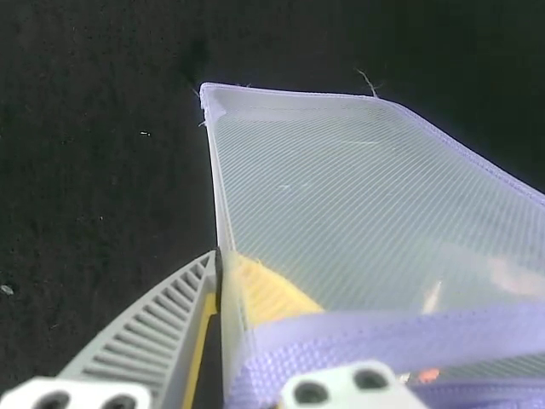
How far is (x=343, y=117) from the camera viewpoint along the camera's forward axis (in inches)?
8.02

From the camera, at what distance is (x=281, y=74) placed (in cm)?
24.9

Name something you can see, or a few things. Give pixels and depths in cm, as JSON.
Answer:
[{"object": "pouch", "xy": [358, 212], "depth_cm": 18.3}]

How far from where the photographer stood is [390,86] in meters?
0.260

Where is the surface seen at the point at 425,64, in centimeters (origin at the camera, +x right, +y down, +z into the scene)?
(10.8, -9.0, 26.0)

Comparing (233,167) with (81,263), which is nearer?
(233,167)

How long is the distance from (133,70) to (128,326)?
201mm

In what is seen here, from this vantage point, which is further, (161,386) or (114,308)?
(114,308)

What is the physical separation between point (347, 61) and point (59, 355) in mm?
268

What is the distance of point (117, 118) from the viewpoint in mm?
244

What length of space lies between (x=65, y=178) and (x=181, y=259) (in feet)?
0.292

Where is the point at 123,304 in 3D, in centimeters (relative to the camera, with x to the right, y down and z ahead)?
(-9.3, 7.0, 25.8)

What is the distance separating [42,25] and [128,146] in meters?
0.086

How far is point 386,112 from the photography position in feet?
0.681

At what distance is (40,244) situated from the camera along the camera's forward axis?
247mm

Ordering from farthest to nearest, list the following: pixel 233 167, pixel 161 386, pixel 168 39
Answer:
pixel 168 39, pixel 233 167, pixel 161 386

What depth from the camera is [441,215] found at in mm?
191

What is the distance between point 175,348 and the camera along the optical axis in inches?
2.92
